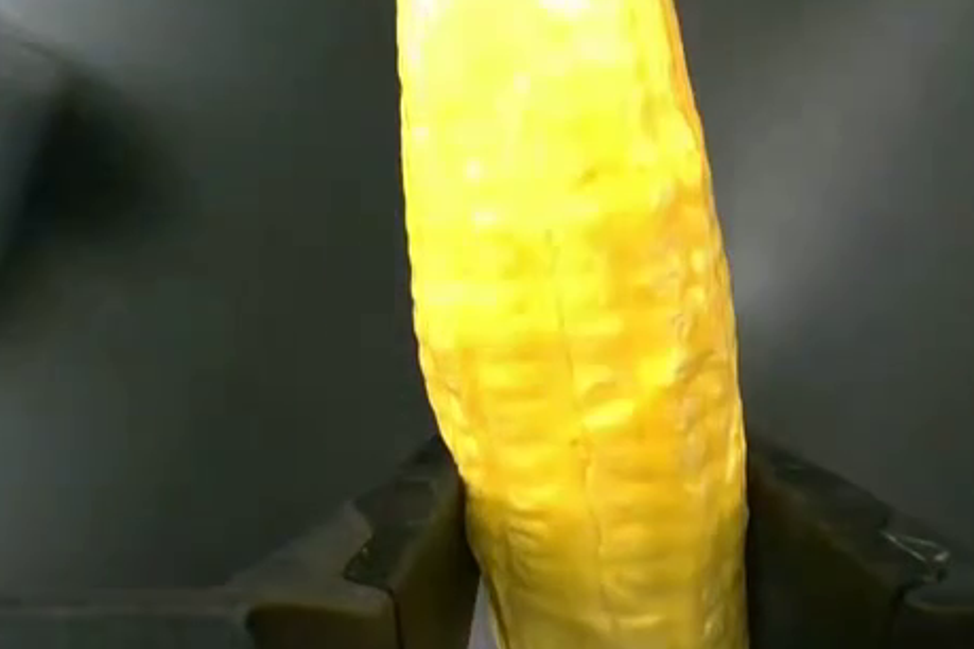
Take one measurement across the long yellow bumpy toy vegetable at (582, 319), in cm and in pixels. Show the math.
True size ≈ 3.6 cm
Endpoints: (419, 334), (730, 306)
Apparent size = √((730 - 419)² + (334 - 306)²) = 312 px
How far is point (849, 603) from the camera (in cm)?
6.6
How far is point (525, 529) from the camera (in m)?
0.08
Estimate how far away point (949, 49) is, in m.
0.21
